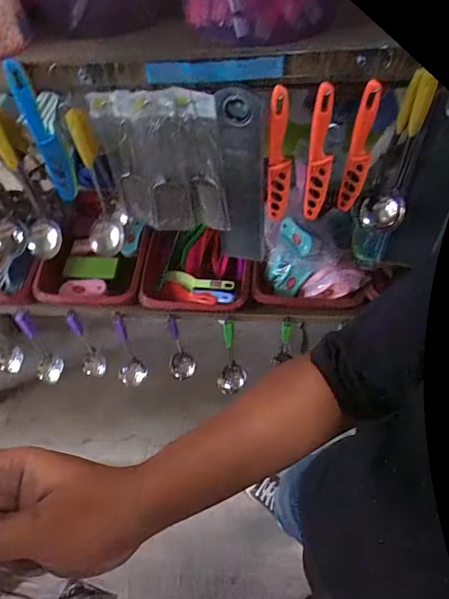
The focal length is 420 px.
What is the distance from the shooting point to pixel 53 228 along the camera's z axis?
0.70 meters

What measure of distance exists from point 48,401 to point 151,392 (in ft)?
1.31

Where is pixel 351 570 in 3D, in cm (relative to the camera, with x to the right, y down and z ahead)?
(15.1, 32.2, 49.8)

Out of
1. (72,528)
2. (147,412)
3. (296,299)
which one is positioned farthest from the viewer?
(147,412)

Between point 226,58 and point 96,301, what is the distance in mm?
624

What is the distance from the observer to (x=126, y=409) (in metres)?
1.43

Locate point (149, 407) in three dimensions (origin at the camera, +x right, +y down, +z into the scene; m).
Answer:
(-0.258, 0.374, 1.442)

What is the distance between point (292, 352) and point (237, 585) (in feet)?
2.56

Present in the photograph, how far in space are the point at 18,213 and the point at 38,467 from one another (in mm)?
614

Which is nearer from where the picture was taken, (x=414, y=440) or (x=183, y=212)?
(x=414, y=440)

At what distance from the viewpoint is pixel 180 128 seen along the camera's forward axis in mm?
580

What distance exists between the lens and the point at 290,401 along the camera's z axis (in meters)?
0.38

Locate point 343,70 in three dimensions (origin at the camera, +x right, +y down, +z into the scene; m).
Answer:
(0.143, -0.275, 0.503)

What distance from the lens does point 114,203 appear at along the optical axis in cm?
71.9

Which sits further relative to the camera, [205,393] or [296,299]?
[205,393]

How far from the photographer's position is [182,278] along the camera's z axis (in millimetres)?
970

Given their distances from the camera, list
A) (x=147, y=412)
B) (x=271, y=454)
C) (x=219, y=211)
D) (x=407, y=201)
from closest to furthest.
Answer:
(x=271, y=454) → (x=407, y=201) → (x=219, y=211) → (x=147, y=412)

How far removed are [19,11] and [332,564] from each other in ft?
2.65

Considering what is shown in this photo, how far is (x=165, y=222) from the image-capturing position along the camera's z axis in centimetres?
71.7

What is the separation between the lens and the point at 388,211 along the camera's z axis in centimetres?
62.1

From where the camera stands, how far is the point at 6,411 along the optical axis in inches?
62.26

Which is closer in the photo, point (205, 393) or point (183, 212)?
point (183, 212)

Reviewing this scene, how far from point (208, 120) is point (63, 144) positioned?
22.4cm
